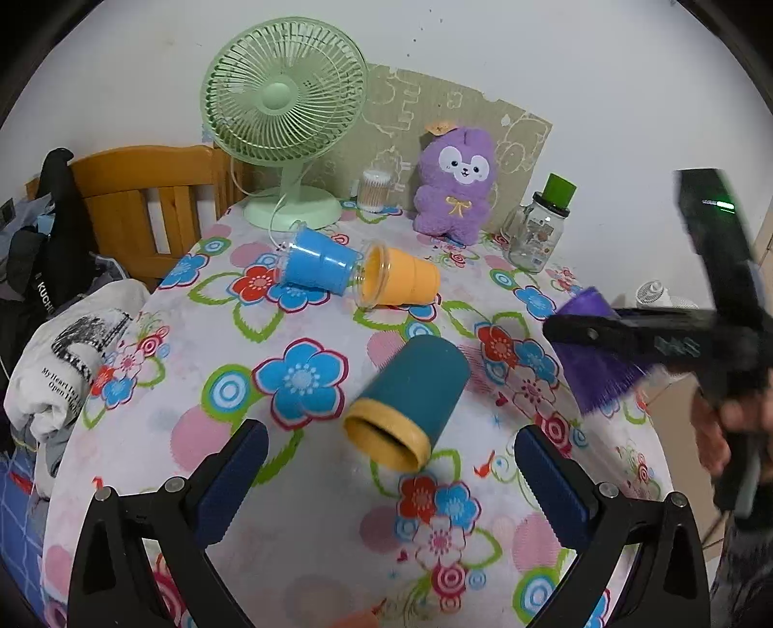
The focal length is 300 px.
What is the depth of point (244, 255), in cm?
36.2
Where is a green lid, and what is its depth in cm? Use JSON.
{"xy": [559, 192], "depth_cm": 39.4}
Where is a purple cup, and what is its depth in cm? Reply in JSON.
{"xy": [596, 367], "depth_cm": 14.7}
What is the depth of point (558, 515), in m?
0.069
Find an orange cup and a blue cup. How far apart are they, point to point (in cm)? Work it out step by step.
Orange cup: pixel (403, 280), depth ≈ 30.5 cm
Blue cup: pixel (316, 266), depth ≈ 30.4 cm
Difference across the image ≈ 9.4 cm
Depth difference = 30.5 - 30.4 = 0.1 cm
Distance = √(difference across the image² + depth difference²) = √(9.4² + 0.1²) = 9.4 cm
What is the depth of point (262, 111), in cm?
25.0
